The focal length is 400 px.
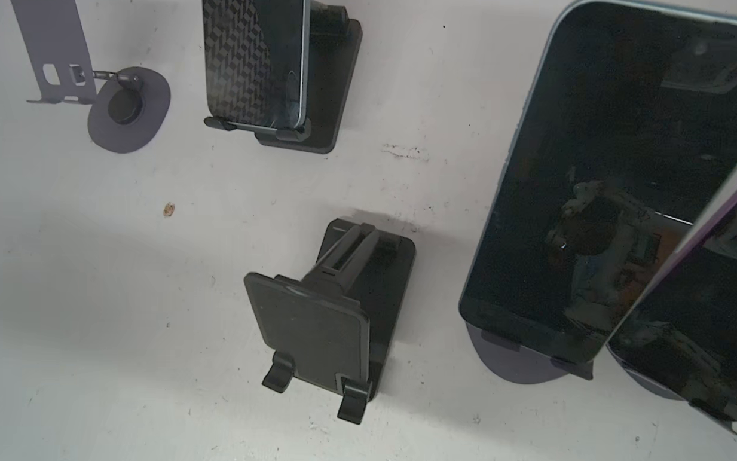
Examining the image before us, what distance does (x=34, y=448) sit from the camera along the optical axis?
0.29 metres

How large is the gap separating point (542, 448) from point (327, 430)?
139 mm

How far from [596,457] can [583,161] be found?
0.19 meters

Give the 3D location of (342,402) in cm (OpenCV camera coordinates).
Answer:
(-1.6, 10.3, 24.5)

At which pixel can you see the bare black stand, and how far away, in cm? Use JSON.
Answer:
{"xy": [310, 324], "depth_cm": 20.4}

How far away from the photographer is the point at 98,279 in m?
0.33

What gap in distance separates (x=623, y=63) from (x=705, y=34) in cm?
2.0

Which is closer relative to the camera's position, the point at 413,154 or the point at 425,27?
the point at 413,154

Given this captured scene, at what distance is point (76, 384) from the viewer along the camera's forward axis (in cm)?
30.3

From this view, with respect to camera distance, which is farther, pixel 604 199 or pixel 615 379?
pixel 615 379

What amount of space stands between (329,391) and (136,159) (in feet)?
0.86

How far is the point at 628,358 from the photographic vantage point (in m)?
0.21

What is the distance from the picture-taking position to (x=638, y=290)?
17.3cm

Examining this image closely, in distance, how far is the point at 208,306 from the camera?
307mm

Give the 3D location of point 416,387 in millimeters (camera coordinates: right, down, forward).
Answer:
(33, 102, 269)

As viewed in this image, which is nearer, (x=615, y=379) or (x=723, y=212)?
(x=723, y=212)

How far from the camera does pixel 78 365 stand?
30.8cm

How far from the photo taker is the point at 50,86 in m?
0.31
